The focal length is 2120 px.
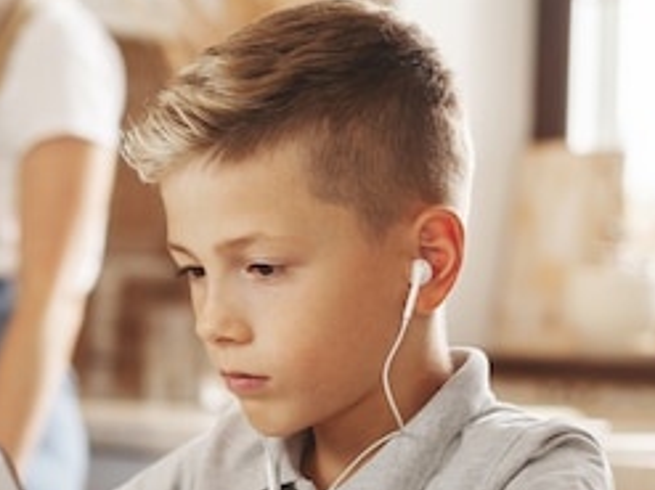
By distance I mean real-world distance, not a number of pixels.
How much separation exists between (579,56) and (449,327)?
48 cm

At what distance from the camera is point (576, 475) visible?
1158 mm

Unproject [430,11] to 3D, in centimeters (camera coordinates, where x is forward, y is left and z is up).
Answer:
(326, -16, 36)

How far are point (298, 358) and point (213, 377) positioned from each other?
78.3 inches

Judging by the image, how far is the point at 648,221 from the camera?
10.4ft

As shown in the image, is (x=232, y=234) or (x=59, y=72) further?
(x=59, y=72)

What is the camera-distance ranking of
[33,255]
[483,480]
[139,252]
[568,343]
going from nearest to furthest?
[483,480] → [33,255] → [568,343] → [139,252]

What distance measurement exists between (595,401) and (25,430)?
45.0 inches

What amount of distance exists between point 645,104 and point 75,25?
133cm

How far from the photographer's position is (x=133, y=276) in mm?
3635

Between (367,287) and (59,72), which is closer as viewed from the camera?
(367,287)

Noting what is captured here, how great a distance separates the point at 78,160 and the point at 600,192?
49.4 inches

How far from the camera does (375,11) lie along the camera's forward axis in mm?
1297

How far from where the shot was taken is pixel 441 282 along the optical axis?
1289mm

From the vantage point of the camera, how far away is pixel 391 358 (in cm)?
127

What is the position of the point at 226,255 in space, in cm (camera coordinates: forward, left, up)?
(122, 6, -1)

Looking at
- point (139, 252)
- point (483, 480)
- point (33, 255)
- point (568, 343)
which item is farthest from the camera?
point (139, 252)

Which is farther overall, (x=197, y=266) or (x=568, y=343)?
(x=568, y=343)

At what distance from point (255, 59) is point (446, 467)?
266 mm

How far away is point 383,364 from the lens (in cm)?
128

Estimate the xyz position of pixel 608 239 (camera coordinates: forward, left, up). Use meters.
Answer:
(3.15, -0.41, 0.01)

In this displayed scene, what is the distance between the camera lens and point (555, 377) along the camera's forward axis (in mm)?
3080

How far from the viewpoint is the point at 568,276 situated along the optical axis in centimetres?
312
